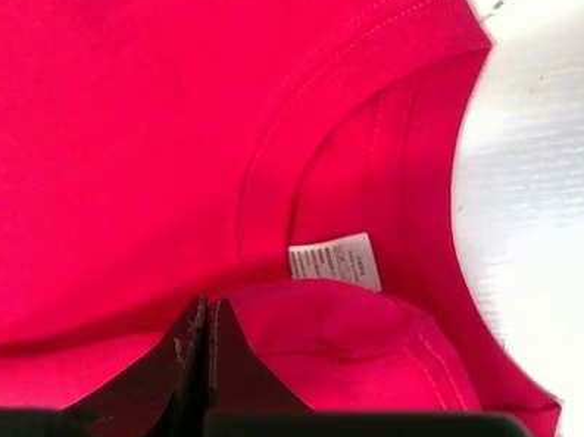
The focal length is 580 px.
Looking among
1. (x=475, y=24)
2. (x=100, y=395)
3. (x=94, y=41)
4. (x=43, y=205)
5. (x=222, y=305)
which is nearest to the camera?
(x=100, y=395)

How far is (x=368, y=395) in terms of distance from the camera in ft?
0.680

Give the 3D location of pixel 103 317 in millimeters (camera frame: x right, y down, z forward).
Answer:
(-86, 45, 256)

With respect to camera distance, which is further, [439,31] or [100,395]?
[439,31]

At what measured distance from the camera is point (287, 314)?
21.3 cm

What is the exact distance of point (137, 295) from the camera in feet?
0.815

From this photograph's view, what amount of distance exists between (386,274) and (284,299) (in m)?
0.040

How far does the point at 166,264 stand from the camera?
24.1 centimetres

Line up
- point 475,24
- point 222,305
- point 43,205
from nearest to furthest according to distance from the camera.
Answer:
point 222,305 → point 475,24 → point 43,205

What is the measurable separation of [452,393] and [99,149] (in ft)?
0.539

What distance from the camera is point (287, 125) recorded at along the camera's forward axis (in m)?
0.214

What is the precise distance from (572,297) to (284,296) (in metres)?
0.103

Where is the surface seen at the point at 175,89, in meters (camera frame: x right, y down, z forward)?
(-0.044, -0.049, 0.217)

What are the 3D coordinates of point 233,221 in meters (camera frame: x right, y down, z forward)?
(-0.024, 0.001, 0.229)

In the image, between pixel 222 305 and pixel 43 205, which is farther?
pixel 43 205

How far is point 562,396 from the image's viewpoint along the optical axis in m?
0.228

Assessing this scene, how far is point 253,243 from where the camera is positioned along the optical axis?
0.231 m

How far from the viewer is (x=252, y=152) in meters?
0.219

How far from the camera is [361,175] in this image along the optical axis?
21.5 centimetres

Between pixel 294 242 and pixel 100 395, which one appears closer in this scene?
pixel 100 395

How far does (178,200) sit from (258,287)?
4.7 centimetres

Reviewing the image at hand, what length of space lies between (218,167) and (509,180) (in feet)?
0.343

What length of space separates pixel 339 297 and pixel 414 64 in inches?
3.35
